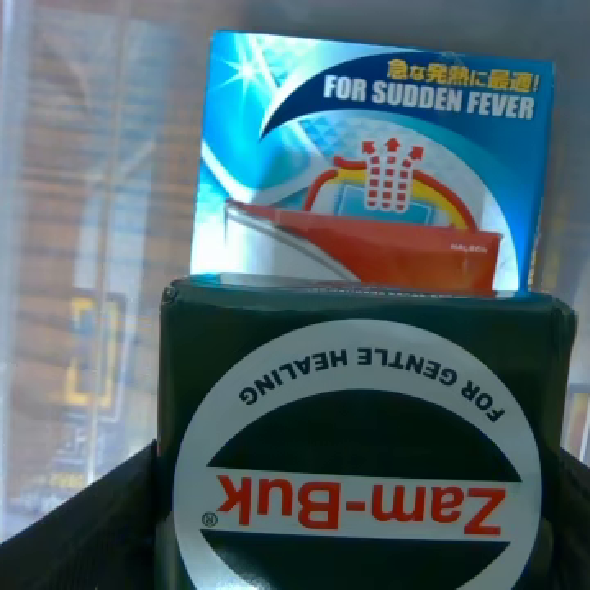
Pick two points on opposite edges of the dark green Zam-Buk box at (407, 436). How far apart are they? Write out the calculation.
Physical size ≈ 6.0 cm
Edges: (160, 431), (558, 440)
Size in the image = √((558 − 160)² + (440 − 431)²) = 398 px
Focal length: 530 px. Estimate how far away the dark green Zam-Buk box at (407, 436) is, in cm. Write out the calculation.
Depth = focal length × physical size / size in the image = 530 × 6.0 / 398 = 8.0 cm
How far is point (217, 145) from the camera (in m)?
0.16
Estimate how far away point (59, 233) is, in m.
0.19
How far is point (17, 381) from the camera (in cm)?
20.0
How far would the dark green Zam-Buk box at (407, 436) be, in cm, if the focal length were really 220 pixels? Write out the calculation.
Depth = focal length × physical size / size in the image = 220 × 6.0 / 398 = 3.3 cm
